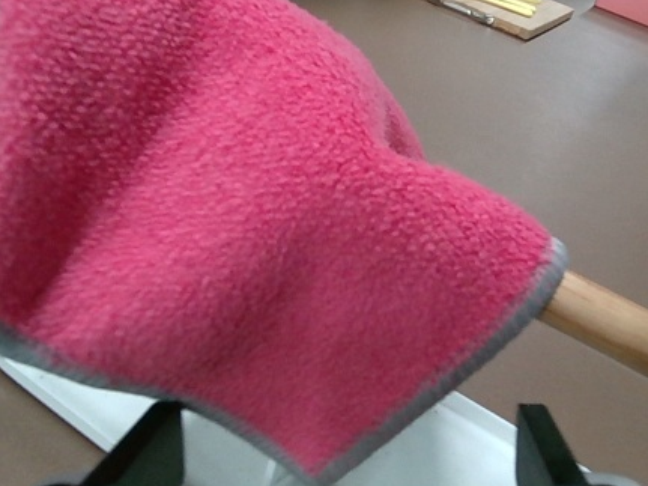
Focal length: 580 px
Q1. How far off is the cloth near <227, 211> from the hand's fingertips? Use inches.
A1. 3 in

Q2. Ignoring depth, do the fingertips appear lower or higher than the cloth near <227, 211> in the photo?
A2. lower

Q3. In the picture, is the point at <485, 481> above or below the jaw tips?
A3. below

